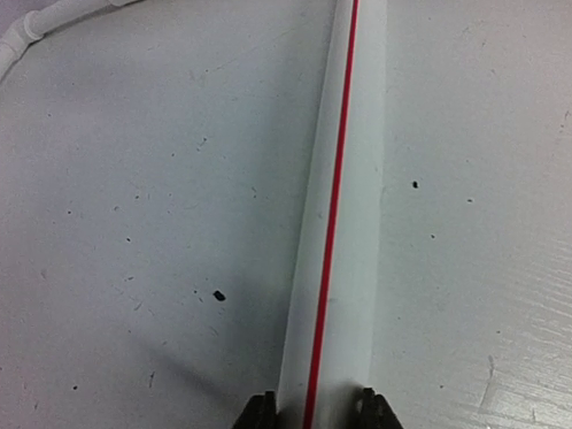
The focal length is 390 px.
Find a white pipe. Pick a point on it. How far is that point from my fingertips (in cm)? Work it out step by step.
Where the fingertips would meet: pixel (323, 408), depth ≈ 9.4 cm
White pipe: pixel (330, 315), depth ≈ 9.7 cm
Forward = object depth − fingertip depth = 9.7 − 9.4 = 0.3 cm
Right of the fingertips ≈ 0.2 cm
Down from the fingertips ≈ -2.5 cm
Total distance = √(forward² + right² + down²) = √(0.3² + 0.2² + (-2.5)²) = 2.5 cm
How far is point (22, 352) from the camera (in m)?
0.135
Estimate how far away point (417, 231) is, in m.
0.121
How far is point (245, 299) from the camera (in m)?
0.124
